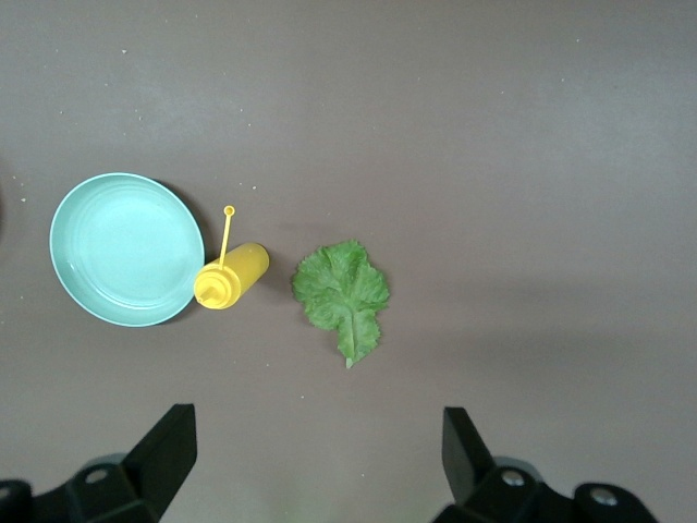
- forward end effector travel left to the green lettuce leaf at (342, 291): 39 cm
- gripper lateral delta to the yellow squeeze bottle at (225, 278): left by 11 cm
